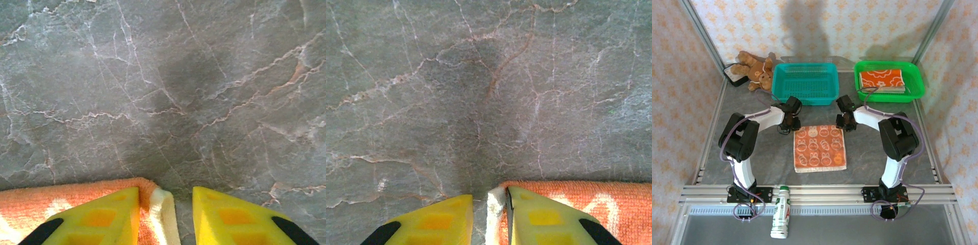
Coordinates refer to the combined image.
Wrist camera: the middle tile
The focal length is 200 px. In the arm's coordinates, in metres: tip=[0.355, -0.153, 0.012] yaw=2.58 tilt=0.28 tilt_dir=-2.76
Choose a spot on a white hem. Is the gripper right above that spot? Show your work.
White hem: pixel (497, 204)
Spot straight below the gripper: (489, 197)
Error right in the image: about 0.003 m
Error up in the image: about -0.001 m
Image right, in the arm's axes = (cos(yaw), sin(yaw)) = (cos(2.58), sin(2.58)) = (-0.846, 0.533)
Image up, in the arm's axes = (-sin(yaw), cos(yaw)) = (-0.533, -0.846)
Move = error right * image right + error up * image up = 0.003 * (-0.846, 0.533) + (-0.001) * (-0.533, -0.846) = (-0.002, 0.002) m
Goal = tip + move = (0.355, -0.153) + (-0.002, 0.002) = (0.353, -0.151) m
Length of the move = sqrt((-0.002)^2 + 0.002^2) = 0.003 m
Lined up (within 0.02 m)? 0.003 < 0.02, so yes
